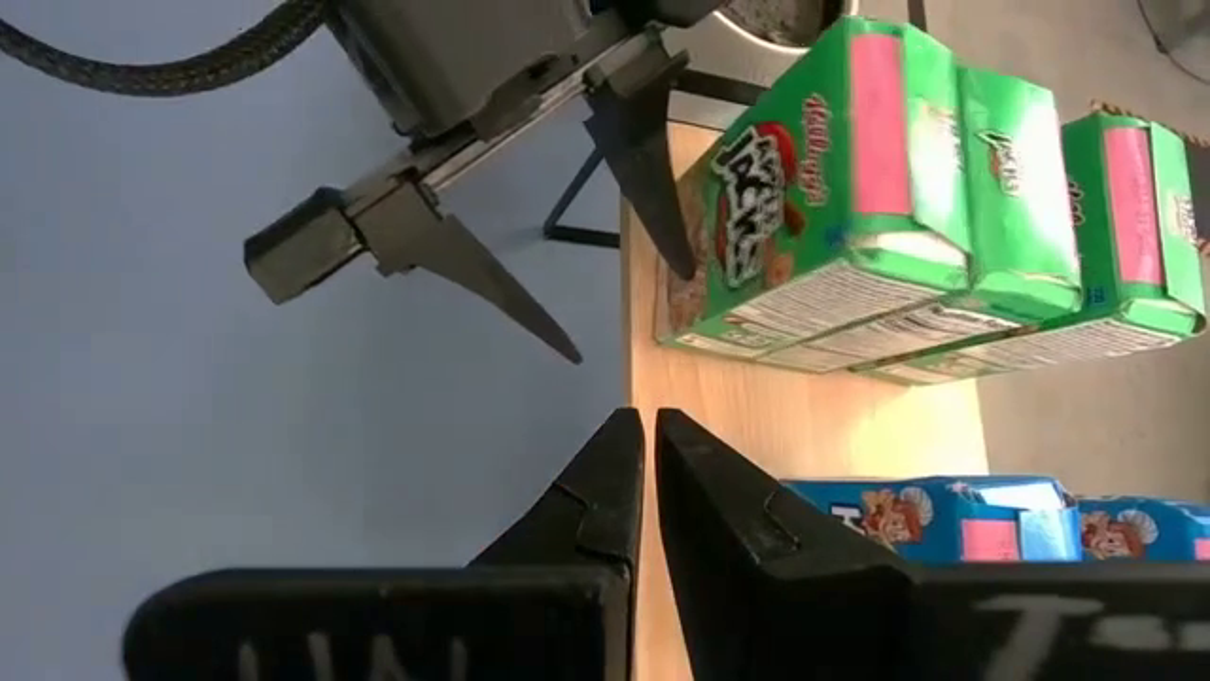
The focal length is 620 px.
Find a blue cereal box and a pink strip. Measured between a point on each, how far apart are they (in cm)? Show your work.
Blue cereal box: at (942, 519), depth ~ 15.3 cm
Pink strip: at (876, 50), depth ~ 16.9 cm
Difference in the image plane ~ 12.5 cm
Depth difference = 16.9 - 15.3 = 1.6 cm
Total distance = sqrt(difference in the image plane**2 + depth difference**2) = sqrt(12.5**2 + 1.6**2) = 12.6 cm
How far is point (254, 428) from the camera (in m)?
0.333
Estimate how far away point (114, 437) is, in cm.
31.1
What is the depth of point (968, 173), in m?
0.173
